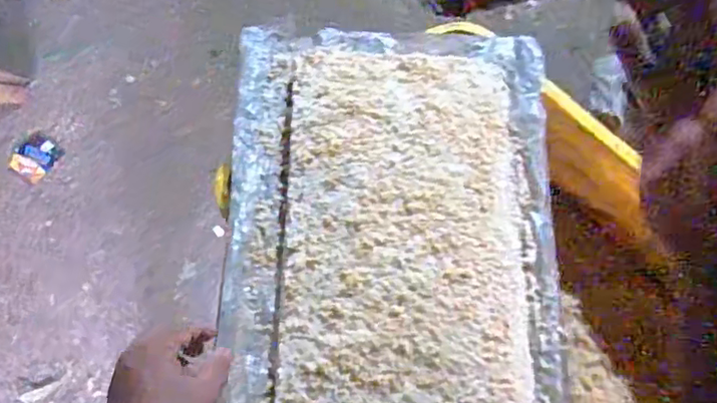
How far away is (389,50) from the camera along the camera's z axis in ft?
2.31

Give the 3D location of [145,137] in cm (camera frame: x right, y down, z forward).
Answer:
(-56.6, -17.1, 155.6)

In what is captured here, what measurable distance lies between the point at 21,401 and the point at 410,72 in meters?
1.14

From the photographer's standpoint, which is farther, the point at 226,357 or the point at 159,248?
the point at 159,248

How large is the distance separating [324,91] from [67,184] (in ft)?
3.59

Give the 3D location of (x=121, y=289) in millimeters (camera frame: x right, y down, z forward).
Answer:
(-578, 214, 1402)

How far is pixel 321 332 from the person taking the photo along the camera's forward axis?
53.1 centimetres

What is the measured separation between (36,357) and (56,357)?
0.154ft

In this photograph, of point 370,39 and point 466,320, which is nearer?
point 466,320

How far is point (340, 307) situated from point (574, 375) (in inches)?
13.39

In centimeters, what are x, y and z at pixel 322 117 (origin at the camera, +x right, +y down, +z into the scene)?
(-4.0, -8.8, 64.7)

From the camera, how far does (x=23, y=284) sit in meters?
1.35

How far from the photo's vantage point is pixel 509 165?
650mm

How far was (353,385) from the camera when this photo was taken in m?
0.51

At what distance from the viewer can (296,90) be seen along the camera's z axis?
66.4 centimetres

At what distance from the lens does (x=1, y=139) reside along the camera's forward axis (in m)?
1.49

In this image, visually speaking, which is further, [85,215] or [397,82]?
[85,215]

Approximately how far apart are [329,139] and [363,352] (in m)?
0.23

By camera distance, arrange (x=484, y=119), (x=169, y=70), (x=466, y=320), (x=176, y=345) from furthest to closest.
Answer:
(x=169, y=70) → (x=484, y=119) → (x=466, y=320) → (x=176, y=345)

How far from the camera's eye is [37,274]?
1.37m

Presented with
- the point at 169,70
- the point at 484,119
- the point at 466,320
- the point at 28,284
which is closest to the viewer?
the point at 466,320

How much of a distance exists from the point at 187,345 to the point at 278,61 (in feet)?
1.19

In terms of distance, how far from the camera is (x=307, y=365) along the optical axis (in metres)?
0.52
